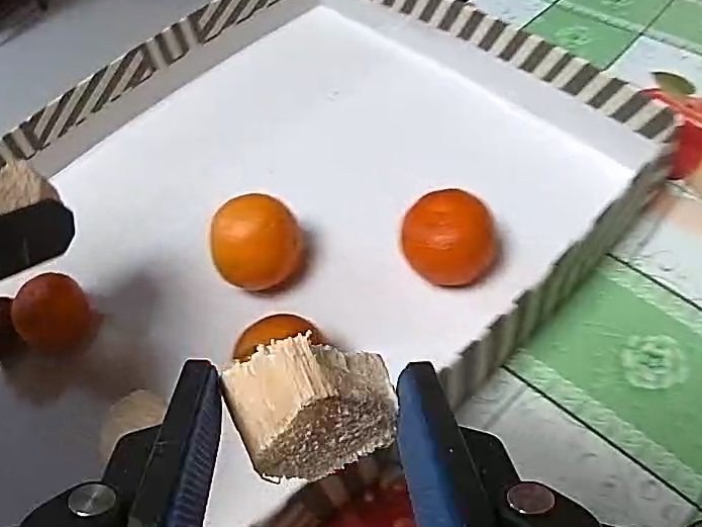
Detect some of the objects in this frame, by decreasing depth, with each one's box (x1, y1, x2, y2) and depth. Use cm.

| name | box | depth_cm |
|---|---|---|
| orange fruit | [11, 272, 95, 353] | 22.0 |
| orange fruit | [209, 193, 304, 292] | 21.2 |
| orange fruit | [400, 189, 498, 287] | 19.6 |
| orange fruit | [233, 314, 325, 362] | 18.3 |

